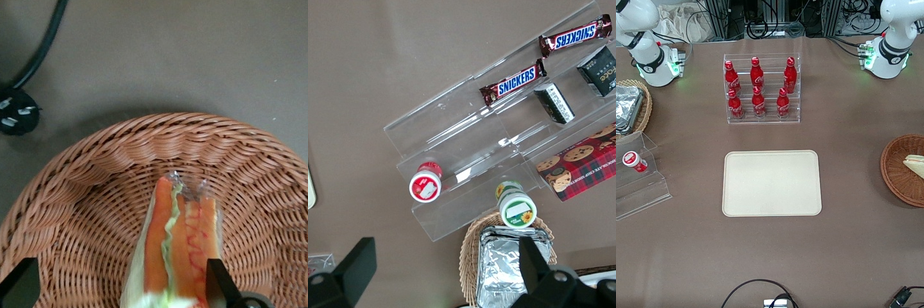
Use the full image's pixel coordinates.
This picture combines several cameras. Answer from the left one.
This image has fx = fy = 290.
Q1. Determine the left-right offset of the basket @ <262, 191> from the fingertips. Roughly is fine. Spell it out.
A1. Right: one hundred eighteen millimetres

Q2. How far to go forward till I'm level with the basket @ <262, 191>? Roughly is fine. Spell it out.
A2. Ninety-nine millimetres

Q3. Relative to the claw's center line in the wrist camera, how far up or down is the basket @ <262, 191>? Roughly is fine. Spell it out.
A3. Up: nineteen millimetres

